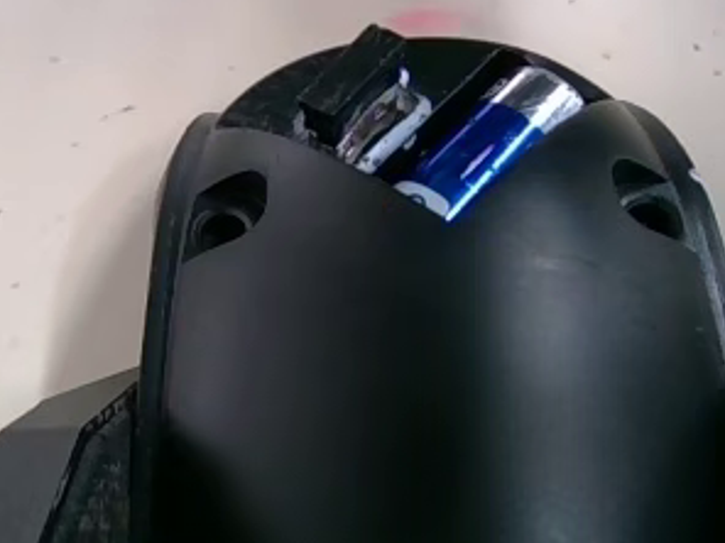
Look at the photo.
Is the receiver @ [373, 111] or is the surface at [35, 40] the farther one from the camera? The surface at [35, 40] is the farther one.
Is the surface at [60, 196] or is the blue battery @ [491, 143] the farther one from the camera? The surface at [60, 196] is the farther one.
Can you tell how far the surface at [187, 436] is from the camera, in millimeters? 83 mm from the camera.
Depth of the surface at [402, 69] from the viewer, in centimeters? Roughly 10.6 cm from the viewpoint.
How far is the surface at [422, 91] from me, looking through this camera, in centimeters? The surface at [422, 91] sits about 10.5 cm away.
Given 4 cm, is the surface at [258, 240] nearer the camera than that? nope
